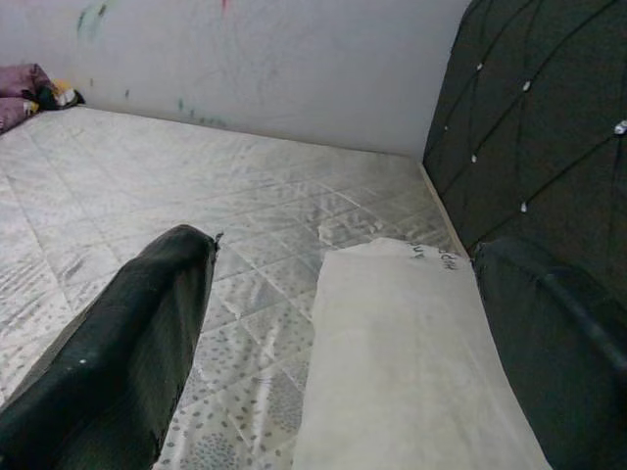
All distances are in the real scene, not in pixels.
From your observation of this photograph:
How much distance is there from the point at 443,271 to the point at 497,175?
0.335m

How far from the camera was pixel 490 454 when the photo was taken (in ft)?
1.000

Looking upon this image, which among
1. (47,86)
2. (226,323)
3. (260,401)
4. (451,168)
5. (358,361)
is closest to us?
(358,361)

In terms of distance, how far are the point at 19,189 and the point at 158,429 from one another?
0.995m

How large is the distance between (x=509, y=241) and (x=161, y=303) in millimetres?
77

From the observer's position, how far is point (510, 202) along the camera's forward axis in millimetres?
704

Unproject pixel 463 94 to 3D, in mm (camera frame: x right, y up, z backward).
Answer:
(385, 352, -1019)

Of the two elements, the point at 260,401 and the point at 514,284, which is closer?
the point at 514,284

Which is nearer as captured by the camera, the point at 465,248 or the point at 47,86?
the point at 465,248

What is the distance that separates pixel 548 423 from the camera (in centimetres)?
7.4

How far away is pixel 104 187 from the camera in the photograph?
90.7 centimetres

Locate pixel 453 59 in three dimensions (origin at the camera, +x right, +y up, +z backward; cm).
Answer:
(40.1, 49.6, -114.2)

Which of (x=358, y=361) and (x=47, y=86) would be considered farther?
(x=47, y=86)

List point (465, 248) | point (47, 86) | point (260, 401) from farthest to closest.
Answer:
point (47, 86), point (465, 248), point (260, 401)

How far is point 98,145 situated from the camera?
1.100 meters

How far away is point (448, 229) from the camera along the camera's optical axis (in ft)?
3.119

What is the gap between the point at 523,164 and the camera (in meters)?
0.680

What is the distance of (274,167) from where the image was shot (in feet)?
3.723

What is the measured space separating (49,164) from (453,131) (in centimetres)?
102.6

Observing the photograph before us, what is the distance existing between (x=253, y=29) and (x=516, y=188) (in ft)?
3.050

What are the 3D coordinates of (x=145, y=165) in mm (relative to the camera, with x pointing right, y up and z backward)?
(-437, 171, -1031)

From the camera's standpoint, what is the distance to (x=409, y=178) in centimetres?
118.9

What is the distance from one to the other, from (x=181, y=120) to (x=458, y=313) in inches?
47.77
